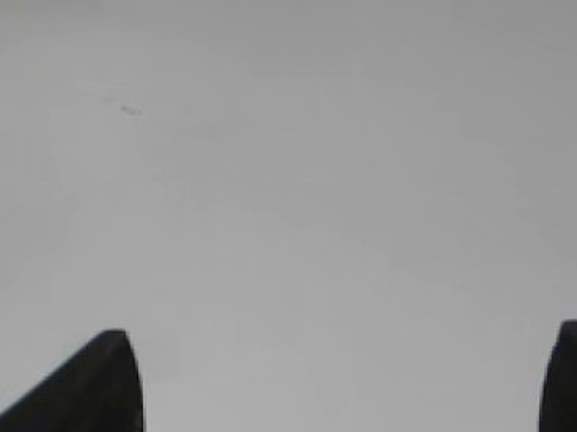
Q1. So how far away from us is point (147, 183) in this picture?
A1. 0.414 m

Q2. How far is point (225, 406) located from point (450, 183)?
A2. 0.171 m

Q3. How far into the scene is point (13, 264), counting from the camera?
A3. 0.383 m

